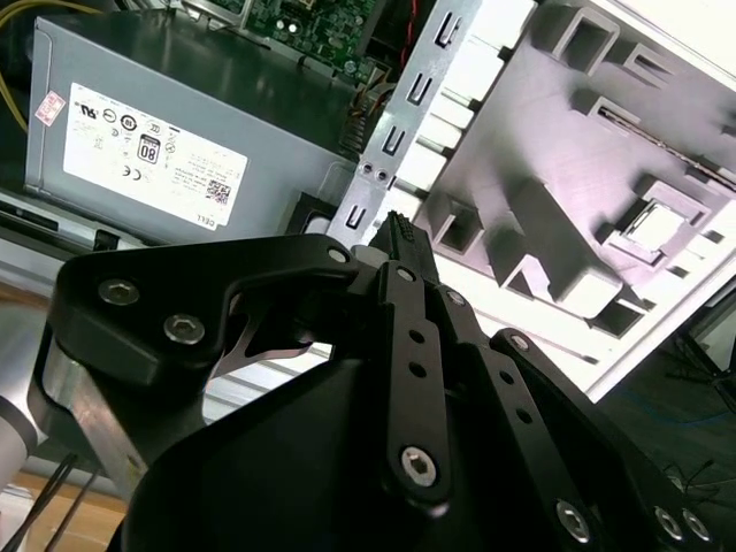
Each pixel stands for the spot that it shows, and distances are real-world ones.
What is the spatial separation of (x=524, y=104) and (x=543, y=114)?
0.02 meters

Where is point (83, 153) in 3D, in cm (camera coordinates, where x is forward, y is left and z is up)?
(20.6, 12.9, 5.4)

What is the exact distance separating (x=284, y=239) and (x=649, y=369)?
1.81 m

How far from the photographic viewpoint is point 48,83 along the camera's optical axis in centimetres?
19.0

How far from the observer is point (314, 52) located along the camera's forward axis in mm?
312

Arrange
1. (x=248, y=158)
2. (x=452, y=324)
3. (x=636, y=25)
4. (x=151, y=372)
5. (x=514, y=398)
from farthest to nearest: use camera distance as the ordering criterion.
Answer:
(x=636, y=25) > (x=248, y=158) > (x=452, y=324) > (x=514, y=398) > (x=151, y=372)

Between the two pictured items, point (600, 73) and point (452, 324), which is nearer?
point (452, 324)

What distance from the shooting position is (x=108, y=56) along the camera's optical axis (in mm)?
184

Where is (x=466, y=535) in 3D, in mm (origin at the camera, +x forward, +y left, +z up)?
(66, -15, -38)

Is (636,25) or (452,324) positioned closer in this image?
(452,324)

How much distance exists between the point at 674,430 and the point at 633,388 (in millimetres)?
339

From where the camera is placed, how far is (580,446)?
97 millimetres

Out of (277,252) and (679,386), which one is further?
(679,386)

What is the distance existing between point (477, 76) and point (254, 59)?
0.523 ft

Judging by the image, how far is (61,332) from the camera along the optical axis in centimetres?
7.4

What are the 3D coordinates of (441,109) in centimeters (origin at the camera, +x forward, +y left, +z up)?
(34.4, -5.6, 12.3)

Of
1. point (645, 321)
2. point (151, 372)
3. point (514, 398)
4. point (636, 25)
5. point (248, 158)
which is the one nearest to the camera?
point (151, 372)

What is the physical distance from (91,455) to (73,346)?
0.083 ft

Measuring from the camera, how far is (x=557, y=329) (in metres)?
0.45

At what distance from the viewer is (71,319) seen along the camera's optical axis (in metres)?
0.07

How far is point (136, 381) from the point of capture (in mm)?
72

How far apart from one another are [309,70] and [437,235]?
151mm

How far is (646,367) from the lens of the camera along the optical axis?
5.147 feet
